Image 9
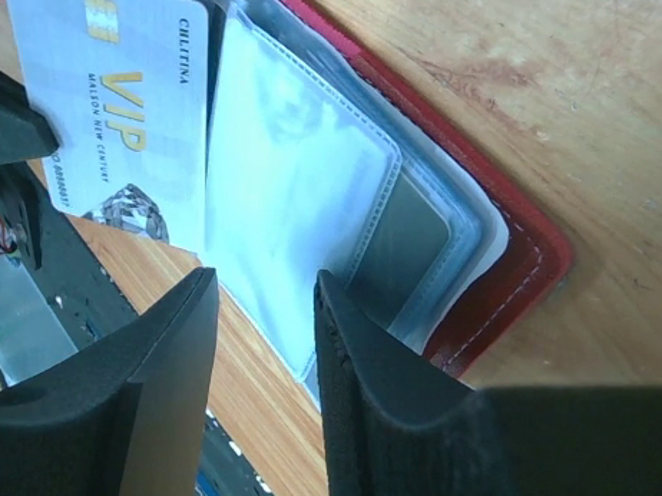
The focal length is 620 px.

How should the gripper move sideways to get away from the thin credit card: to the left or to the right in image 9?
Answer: right
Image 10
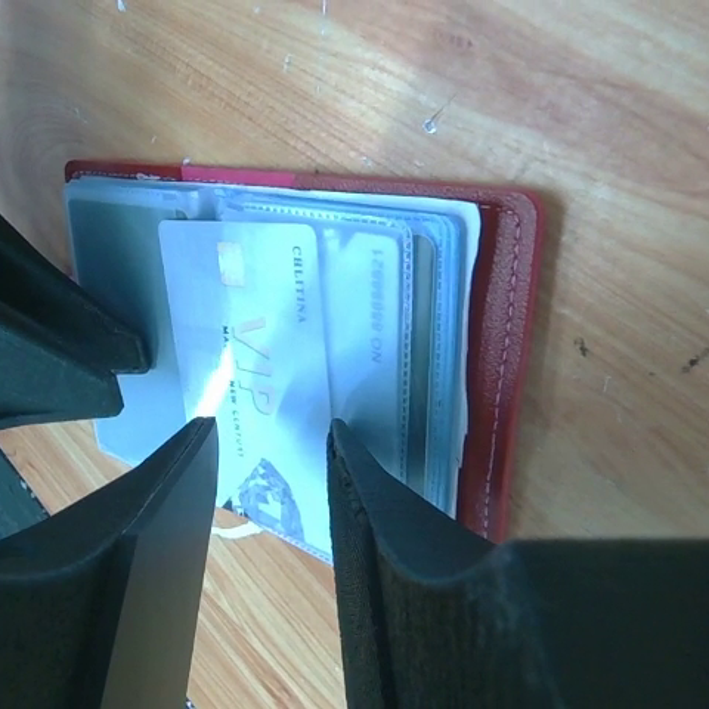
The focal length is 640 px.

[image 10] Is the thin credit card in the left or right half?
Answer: left
